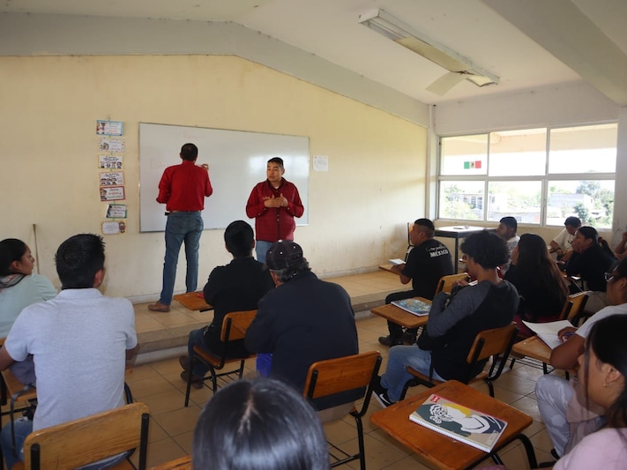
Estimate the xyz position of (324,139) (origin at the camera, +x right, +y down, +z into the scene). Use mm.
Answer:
(161, -1363, 6903)

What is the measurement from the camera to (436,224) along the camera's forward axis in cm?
869

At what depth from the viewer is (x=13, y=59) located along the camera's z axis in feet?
14.3

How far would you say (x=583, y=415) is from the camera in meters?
1.88

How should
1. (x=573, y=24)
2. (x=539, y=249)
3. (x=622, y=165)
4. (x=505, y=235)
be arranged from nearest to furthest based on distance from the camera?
(x=539, y=249), (x=573, y=24), (x=505, y=235), (x=622, y=165)

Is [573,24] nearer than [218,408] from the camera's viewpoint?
No

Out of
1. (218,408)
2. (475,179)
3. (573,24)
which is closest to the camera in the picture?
(218,408)

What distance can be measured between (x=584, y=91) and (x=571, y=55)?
8.03ft

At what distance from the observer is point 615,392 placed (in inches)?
50.7

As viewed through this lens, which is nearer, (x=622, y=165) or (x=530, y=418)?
(x=530, y=418)

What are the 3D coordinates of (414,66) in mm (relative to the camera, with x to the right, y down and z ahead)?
(1371, -2282, 6575)

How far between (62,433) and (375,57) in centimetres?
602

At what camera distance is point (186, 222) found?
193 inches

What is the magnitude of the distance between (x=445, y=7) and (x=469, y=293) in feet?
11.1

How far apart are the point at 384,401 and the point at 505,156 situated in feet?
19.7

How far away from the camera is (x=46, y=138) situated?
15.1 ft

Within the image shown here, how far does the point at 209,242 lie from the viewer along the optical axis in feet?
19.3

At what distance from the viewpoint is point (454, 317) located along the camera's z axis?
95.4 inches

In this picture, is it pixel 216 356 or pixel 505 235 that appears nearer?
pixel 216 356

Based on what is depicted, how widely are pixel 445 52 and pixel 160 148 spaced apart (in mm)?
3477

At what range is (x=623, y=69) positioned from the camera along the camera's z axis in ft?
18.3

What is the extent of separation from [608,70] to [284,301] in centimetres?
498

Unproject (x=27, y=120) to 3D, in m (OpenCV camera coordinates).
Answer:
(-2.71, -1.09, 4.49)
